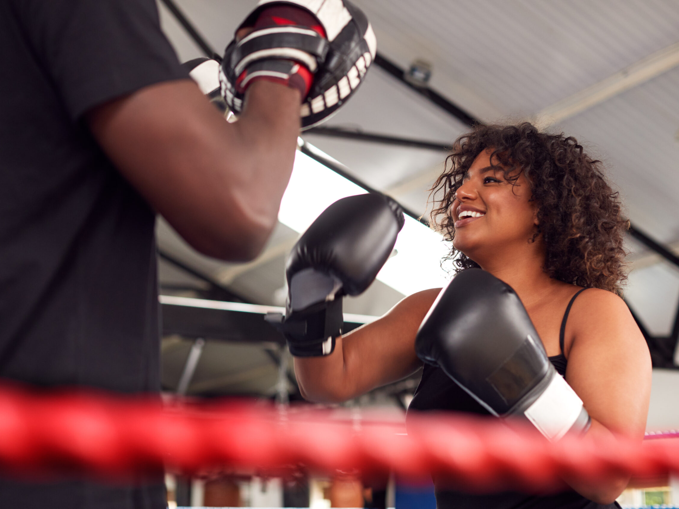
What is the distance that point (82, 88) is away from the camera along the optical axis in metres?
0.54

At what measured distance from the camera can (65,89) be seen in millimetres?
547

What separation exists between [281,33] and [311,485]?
1.64ft

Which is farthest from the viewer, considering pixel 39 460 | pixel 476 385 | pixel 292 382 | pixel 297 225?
pixel 292 382

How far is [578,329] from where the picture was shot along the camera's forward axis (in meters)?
1.17

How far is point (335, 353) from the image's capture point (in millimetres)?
1269

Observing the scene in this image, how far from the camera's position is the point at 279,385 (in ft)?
32.8

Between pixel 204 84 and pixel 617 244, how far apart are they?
98 centimetres

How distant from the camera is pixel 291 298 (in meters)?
1.05

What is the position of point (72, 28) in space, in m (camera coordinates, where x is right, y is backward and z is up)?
(-0.23, -0.55, 0.20)

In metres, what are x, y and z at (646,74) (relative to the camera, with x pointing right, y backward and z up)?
(1.86, -3.80, 1.09)

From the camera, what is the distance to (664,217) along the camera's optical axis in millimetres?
4999

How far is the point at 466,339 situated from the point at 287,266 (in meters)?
0.31

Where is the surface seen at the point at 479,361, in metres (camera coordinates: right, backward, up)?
(0.21, -0.93, -0.16)

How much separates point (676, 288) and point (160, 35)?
602cm

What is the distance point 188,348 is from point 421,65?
7047 mm

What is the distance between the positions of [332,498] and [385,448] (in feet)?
3.16

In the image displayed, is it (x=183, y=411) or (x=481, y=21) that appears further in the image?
(x=481, y=21)

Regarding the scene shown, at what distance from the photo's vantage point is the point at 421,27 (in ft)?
14.2

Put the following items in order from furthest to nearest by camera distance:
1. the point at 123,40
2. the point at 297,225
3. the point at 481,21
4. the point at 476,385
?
the point at 297,225 > the point at 481,21 > the point at 476,385 > the point at 123,40

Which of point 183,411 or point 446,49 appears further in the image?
point 446,49

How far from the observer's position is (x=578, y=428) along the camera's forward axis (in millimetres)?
969

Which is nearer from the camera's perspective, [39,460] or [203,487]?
[39,460]
